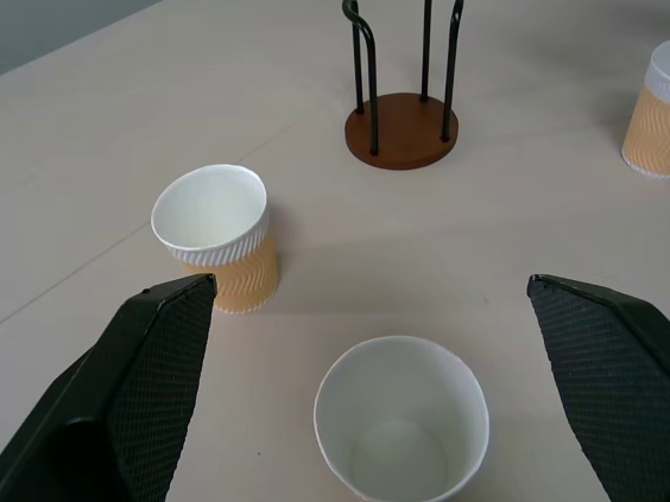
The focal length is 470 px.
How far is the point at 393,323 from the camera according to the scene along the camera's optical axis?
1.066 ft

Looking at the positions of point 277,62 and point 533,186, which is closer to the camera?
point 533,186

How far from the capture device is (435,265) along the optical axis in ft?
1.15

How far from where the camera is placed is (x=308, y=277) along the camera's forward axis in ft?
1.17

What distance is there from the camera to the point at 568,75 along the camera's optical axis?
46.8 centimetres

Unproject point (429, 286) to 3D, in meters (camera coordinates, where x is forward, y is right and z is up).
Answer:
(0.340, 0.068, -0.026)

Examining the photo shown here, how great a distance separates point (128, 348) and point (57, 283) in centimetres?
37.2

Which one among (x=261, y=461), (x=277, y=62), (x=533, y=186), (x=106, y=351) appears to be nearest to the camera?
(x=106, y=351)

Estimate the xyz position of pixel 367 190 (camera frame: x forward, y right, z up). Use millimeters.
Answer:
(404, 28, 52)

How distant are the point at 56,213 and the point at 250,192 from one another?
9.33 inches

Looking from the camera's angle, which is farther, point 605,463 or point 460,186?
point 460,186

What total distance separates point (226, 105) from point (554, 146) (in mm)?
329

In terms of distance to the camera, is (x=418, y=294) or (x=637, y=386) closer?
(x=637, y=386)

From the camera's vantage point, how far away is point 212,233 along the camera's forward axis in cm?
33.8

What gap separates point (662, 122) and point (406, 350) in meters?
0.28

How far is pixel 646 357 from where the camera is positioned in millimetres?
68

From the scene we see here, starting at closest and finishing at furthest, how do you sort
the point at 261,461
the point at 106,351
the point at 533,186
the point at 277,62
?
1. the point at 106,351
2. the point at 261,461
3. the point at 533,186
4. the point at 277,62

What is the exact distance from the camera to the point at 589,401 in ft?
0.27

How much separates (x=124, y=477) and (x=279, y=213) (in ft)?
1.13

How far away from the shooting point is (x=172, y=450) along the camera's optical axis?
0.08 metres

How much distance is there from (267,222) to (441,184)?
169mm

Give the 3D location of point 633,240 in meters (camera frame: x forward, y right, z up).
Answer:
(0.343, 0.217, 0.008)

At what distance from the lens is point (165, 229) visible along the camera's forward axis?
30.6 cm
